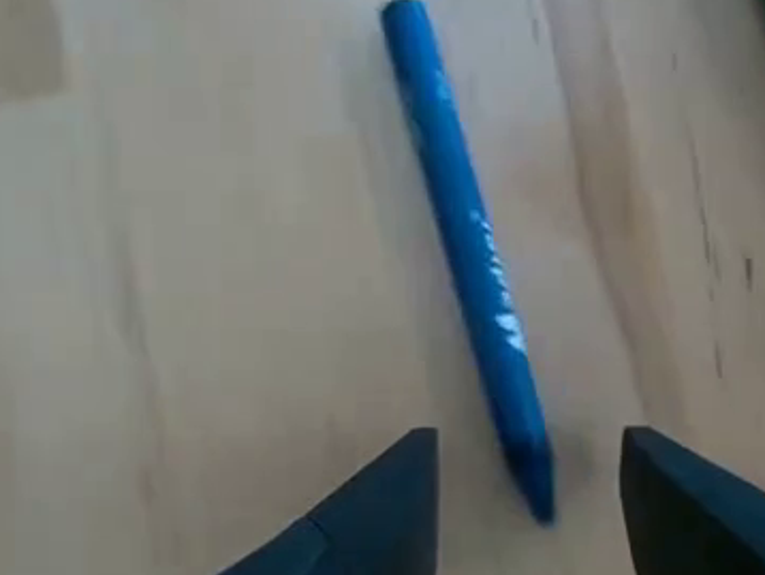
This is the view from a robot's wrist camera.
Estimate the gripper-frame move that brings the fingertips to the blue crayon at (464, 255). left 1.2 cm, up 2.8 cm, forward 1.6 cm
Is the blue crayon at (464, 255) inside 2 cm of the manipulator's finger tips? no
